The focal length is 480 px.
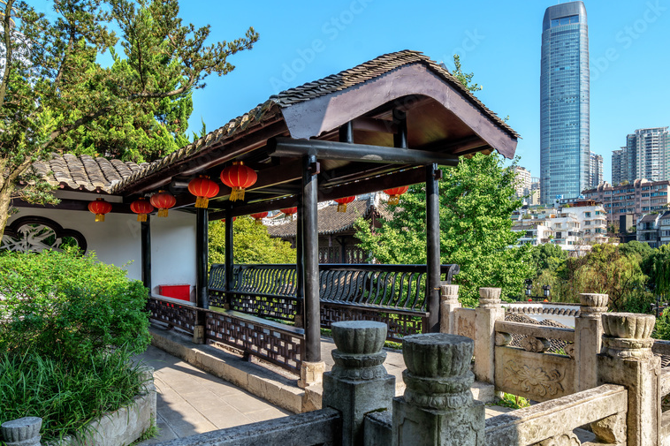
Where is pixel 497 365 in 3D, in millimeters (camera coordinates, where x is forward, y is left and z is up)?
(5161, -1788, -1563)

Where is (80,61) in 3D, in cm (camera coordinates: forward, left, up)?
(475, 240, 154)

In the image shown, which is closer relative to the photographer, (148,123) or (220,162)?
(220,162)

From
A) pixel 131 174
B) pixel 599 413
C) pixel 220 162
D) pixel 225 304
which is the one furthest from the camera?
pixel 225 304

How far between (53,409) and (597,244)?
103 ft

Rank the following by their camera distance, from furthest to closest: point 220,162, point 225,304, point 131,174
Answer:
1. point 225,304
2. point 131,174
3. point 220,162

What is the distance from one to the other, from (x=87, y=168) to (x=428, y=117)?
554 centimetres

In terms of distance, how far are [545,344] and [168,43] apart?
5.09 meters

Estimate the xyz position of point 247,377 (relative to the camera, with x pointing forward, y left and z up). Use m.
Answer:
(5.36, 0.94, -1.69)

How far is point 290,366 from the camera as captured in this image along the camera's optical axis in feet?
16.5

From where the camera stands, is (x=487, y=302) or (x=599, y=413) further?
(x=487, y=302)

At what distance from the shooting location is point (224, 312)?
6401 mm

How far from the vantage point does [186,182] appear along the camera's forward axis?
6.60 m

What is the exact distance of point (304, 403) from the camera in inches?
175

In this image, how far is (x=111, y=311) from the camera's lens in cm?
388

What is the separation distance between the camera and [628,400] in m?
2.67

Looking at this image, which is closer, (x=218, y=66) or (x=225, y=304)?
(x=218, y=66)

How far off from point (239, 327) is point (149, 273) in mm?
3933

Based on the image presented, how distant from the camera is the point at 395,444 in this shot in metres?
1.87

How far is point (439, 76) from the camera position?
14.7 ft

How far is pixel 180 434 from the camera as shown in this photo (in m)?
4.14

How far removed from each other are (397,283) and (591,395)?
4249 millimetres

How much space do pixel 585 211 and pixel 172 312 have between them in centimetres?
7495
